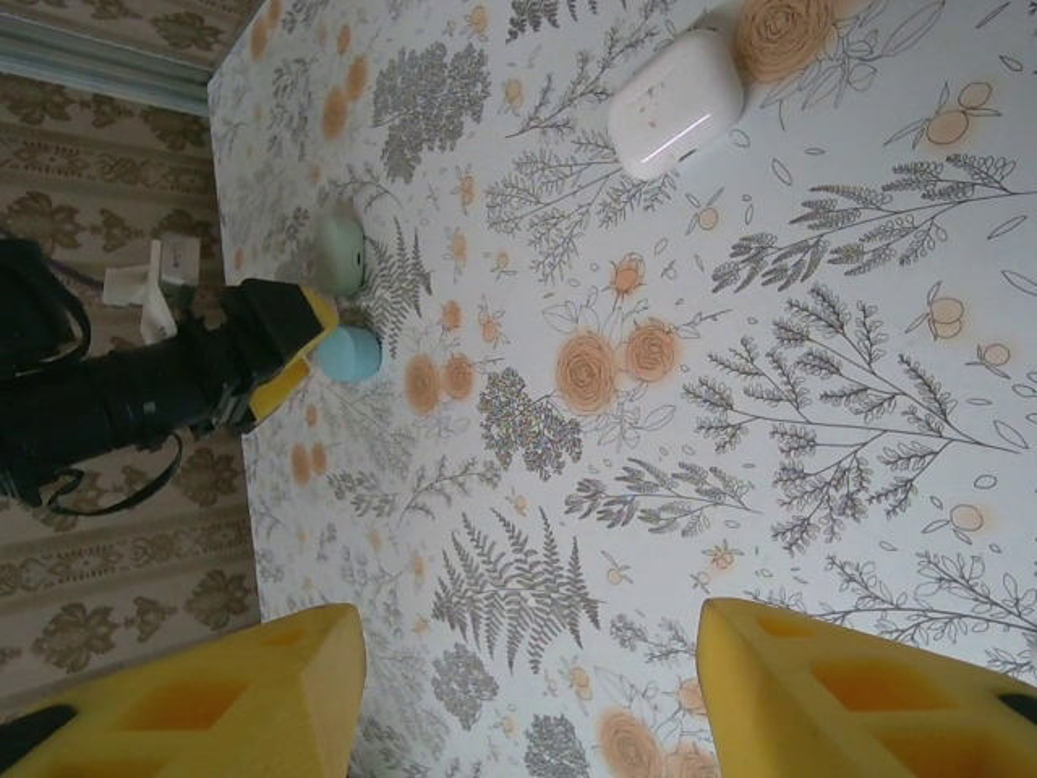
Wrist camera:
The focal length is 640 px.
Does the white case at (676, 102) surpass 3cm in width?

yes

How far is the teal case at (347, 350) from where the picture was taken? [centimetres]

Close to 45.6cm.

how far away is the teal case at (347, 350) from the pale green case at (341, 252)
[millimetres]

I'd say 72mm.

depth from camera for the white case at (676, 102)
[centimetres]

25.5cm from the camera.

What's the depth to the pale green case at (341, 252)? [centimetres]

Estimated at 45.9cm.

